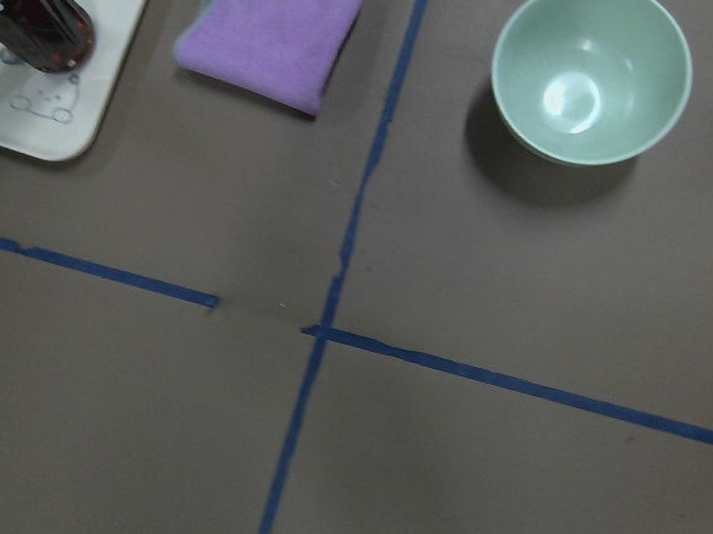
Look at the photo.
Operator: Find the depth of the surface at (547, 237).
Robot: The z-distance from the camera to the surface at (547, 237) is 17 inches.
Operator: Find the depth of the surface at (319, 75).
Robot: The z-distance from the camera to the surface at (319, 75) is 17 inches.
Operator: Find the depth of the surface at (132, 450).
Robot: The z-distance from the camera to the surface at (132, 450) is 18 inches.
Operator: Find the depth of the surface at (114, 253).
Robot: The z-distance from the camera to the surface at (114, 253) is 18 inches.
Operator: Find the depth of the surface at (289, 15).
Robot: The z-distance from the camera to the surface at (289, 15) is 18 inches.
